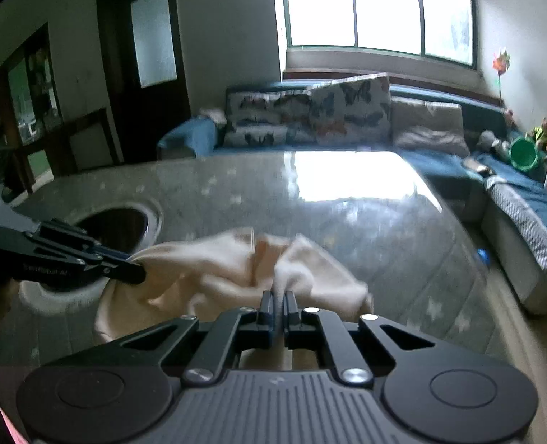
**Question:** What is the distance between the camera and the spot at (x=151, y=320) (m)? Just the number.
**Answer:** 0.176

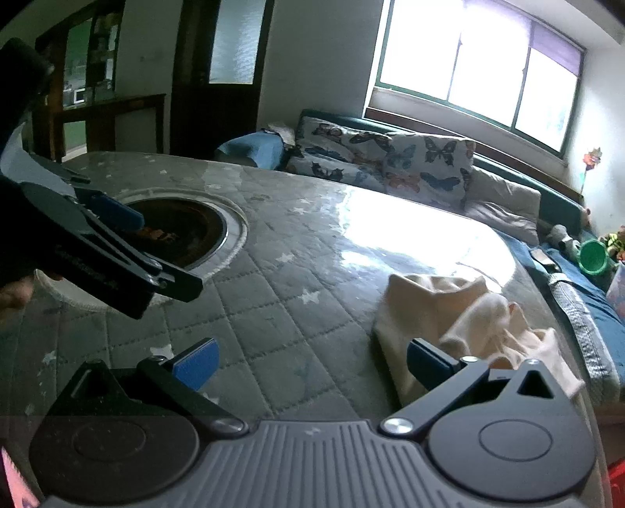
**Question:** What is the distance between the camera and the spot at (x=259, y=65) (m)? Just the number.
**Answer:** 1.765

